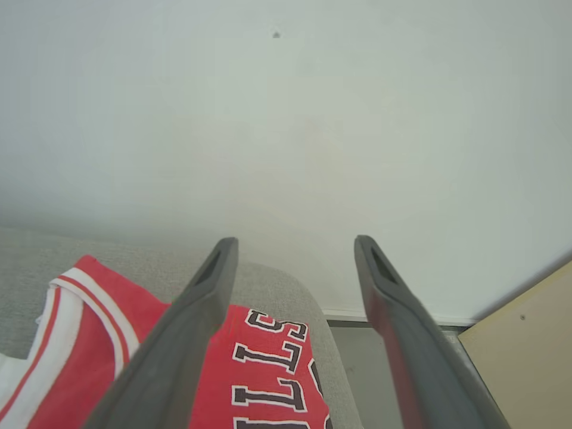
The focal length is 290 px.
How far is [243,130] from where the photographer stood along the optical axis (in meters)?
0.339

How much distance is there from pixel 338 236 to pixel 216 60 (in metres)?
0.289

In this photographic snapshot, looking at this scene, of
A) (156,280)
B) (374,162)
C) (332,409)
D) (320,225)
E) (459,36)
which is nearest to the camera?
(332,409)

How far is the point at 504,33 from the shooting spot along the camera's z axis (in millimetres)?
317

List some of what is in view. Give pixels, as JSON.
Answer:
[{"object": "garment", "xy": [274, 392]}]

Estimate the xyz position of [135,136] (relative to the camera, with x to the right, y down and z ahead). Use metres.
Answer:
(-0.158, -0.082, 0.326)

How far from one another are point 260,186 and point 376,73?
188 mm

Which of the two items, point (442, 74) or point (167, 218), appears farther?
point (167, 218)

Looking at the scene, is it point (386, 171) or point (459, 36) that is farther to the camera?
point (386, 171)

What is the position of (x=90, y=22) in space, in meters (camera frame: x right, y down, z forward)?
(-0.165, -0.162, 0.263)

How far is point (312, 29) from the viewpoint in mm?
291

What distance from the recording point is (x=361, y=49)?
309 mm

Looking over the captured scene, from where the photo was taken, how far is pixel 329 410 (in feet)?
0.745

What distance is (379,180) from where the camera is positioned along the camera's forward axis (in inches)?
16.19

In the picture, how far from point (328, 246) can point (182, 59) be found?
0.316 m

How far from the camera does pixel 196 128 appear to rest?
1.084 ft

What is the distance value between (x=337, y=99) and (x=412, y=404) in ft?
1.068

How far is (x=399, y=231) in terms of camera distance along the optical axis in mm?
480
